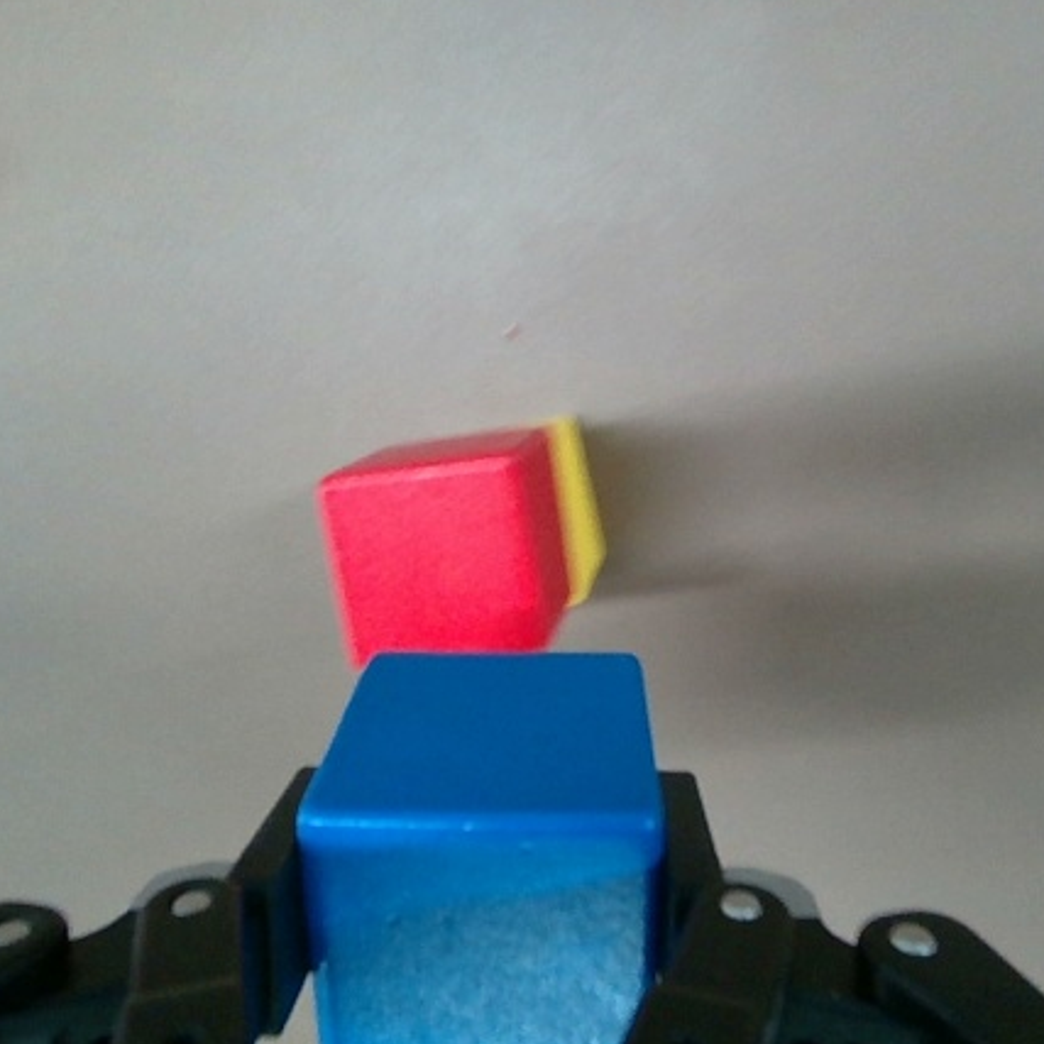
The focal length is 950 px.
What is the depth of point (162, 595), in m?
0.345
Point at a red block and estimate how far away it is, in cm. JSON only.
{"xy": [441, 526], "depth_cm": 21.3}
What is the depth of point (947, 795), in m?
0.312
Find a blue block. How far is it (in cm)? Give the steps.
Position in the image: (477, 820)
Edge pixels: (304, 858), (658, 858)
Apparent size = 658 − 304 = 354 px
Physical size ≈ 4.6 cm
Depth = focal length × physical size ÷ apparent size = 950 × 4.6 ÷ 354 = 12.3 cm
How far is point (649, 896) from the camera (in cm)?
12.3
